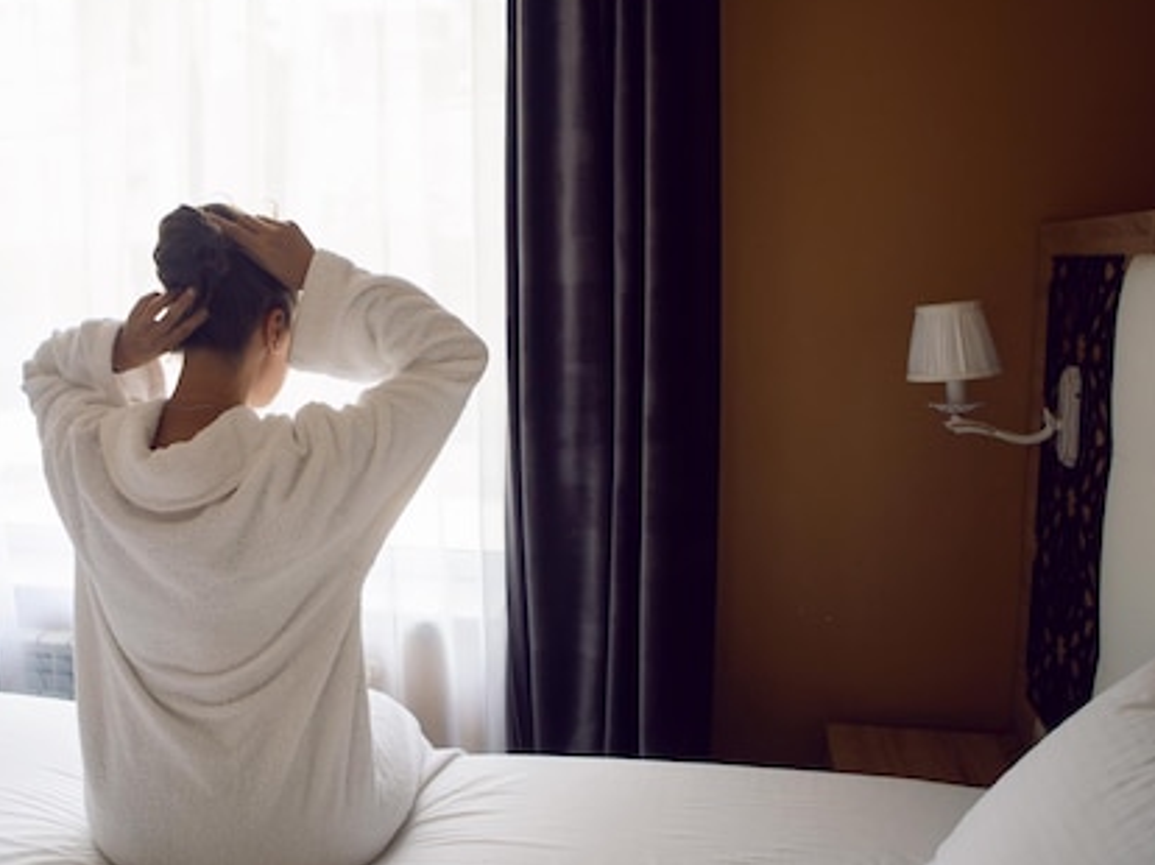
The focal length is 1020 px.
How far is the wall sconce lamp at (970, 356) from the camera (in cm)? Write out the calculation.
Endpoints: (906, 379), (1082, 379)
Physical span: about 27.6 cm
Span in the image = 1082 - 906 = 176 px
Distance from the camera = focal length * physical span / span in the image = 1020 * 27.6 / 176 = 160.0 cm
